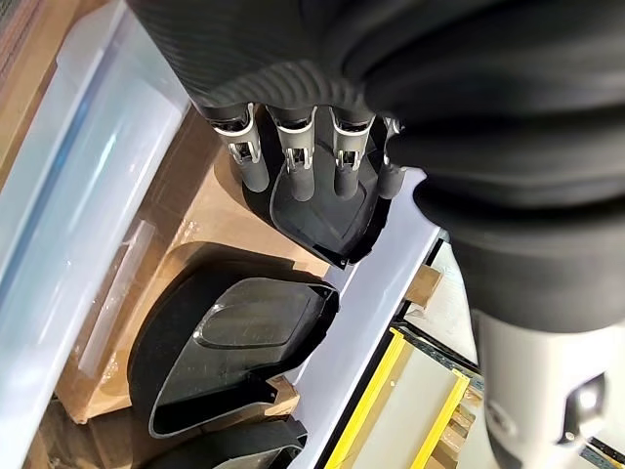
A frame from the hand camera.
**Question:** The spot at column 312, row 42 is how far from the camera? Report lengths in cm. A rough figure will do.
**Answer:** 6 cm from the camera.

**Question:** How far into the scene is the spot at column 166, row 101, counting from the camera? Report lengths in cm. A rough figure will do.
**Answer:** 15 cm.

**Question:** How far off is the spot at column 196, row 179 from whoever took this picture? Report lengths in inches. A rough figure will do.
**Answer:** Somewhere near 10 in.

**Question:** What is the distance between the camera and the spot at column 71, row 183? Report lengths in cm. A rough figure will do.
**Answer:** I'd say 14 cm.

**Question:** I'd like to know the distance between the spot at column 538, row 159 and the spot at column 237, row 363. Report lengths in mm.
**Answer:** Estimated: 381 mm.

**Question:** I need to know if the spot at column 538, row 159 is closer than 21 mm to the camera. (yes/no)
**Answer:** no

